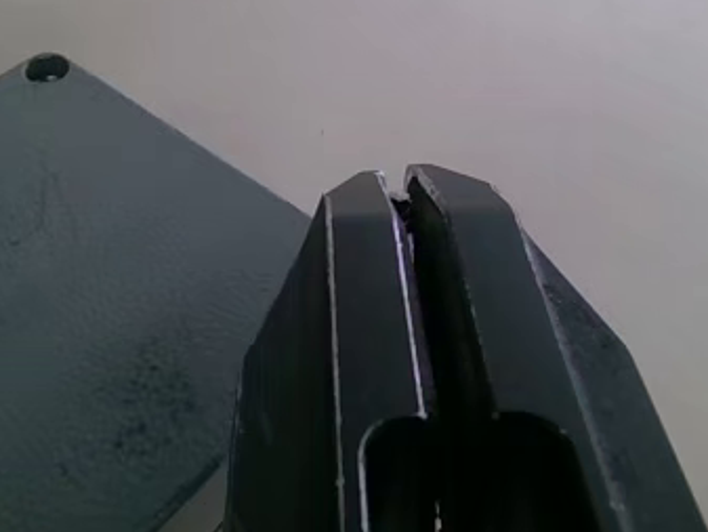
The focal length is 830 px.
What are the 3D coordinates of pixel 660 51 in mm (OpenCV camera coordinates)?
(94, -65, 249)

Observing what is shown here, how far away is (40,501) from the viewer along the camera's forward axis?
0.10 m

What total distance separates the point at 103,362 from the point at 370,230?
44 mm

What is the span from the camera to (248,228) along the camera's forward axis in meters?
0.12

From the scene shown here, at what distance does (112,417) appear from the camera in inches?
4.01

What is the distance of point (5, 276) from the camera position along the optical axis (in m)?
0.12

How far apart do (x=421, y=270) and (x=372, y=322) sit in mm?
15

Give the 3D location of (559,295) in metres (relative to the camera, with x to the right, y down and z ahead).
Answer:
(0.018, 0.002, 0.074)

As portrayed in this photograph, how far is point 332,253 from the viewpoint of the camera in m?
0.08

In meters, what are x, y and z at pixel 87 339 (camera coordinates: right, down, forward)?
(-0.035, 0.010, 0.109)

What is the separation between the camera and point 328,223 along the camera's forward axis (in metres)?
0.09

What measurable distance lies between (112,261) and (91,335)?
0.038 feet

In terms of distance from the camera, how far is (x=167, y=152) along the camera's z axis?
5.15 inches

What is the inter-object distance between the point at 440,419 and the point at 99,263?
0.07 metres

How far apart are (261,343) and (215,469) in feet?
0.09

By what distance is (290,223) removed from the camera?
0.12 m

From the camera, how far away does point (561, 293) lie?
2.92 inches

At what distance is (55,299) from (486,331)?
6.8 cm
